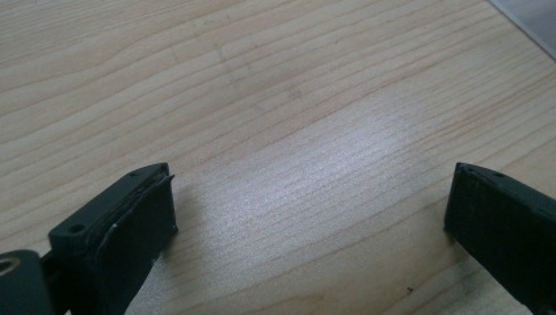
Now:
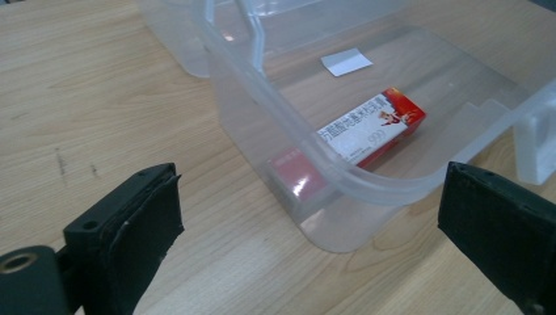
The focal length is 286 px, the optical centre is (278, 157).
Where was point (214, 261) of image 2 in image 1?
[402, 81]
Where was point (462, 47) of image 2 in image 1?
out of view
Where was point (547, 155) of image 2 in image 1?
out of view
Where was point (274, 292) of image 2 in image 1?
[503, 134]
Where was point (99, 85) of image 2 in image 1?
out of view
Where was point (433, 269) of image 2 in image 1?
out of view
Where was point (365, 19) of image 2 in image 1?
out of view
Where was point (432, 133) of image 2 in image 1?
out of view
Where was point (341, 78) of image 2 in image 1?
out of view
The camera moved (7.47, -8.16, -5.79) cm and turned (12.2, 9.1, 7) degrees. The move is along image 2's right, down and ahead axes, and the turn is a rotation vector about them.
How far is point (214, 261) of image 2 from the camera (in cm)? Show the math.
In image 1: (402, 81)
Lens distortion: small
With the camera's turn undone = (402, 81) rotated by (-12.2, -9.1, -7) degrees = (342, 135)
Shift in x = 342 - 214 = 128 px
Pixels from centre = 342 - 278 = 64 px
Depth = (focal length * move right - pixels from centre * move ahead) / shift = (286 * 7.47 - 64 * (-5.79)) / 128 = (2136.42 - (-370.56)) / 128 = 2506.98 / 128 = 19.6 cm
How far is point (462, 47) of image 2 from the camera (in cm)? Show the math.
In image 1: out of view, so can't triangulate
Depth by eye ~ 36.1 cm
